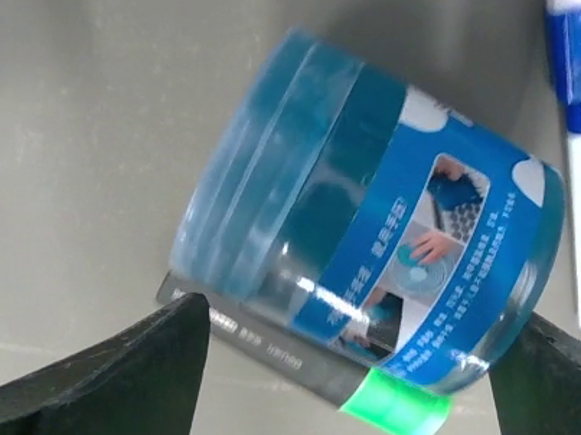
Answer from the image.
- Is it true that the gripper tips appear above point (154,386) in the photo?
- Yes.
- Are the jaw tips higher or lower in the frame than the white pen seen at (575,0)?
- In the frame, the jaw tips appear lower than the white pen seen at (575,0).
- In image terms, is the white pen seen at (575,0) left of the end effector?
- No.
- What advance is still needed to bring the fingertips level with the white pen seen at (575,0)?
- 4.7 centimeters from the fingertips.
